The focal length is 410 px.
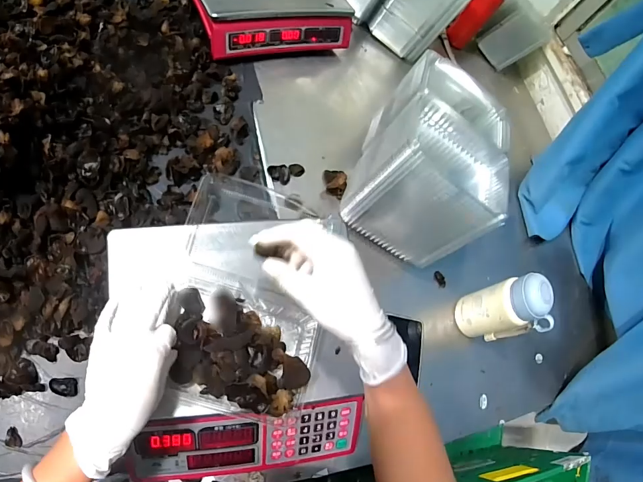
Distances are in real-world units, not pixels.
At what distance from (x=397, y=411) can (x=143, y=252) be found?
12.55 inches

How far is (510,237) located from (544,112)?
0.573 m

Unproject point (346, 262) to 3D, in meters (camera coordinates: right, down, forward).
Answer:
(0.022, 0.018, 0.357)

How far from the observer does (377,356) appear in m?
0.338

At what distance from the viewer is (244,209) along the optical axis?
60.0 cm

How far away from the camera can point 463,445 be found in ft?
2.538

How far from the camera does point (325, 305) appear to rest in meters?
0.348

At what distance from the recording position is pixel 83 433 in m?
0.262

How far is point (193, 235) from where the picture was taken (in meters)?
0.465

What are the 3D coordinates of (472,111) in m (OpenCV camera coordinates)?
(0.257, -0.215, 0.621)

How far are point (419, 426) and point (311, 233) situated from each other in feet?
0.670

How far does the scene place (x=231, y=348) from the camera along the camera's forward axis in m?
0.391

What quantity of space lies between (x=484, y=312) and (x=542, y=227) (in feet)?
1.258

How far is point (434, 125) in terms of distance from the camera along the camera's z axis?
56.9cm

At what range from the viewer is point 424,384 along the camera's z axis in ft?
2.050

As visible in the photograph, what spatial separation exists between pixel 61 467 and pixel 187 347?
0.575 feet

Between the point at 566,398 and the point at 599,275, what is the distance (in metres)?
0.411

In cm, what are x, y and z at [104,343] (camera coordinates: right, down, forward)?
(-19.3, 9.0, 32.1)
